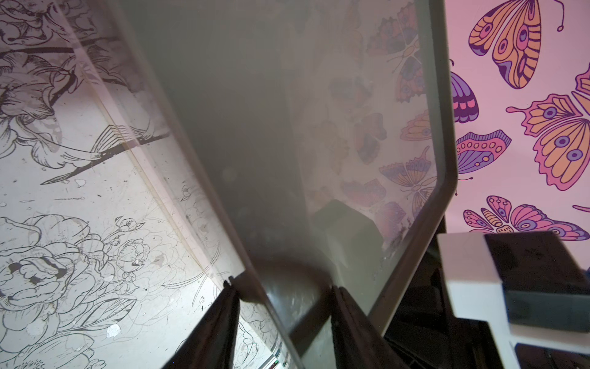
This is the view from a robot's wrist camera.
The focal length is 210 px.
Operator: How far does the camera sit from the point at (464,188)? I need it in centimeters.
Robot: Maybe 57.0 centimeters.
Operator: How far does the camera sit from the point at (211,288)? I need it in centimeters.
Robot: Maybe 26.8 centimeters.
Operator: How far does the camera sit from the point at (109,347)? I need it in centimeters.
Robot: Maybe 20.7 centimeters.
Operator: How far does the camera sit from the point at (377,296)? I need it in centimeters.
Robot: Maybe 13.1 centimeters.
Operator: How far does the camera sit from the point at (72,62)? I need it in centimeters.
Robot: Maybe 18.2 centimeters.
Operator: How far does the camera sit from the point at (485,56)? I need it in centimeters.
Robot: Maybe 46.6 centimeters.
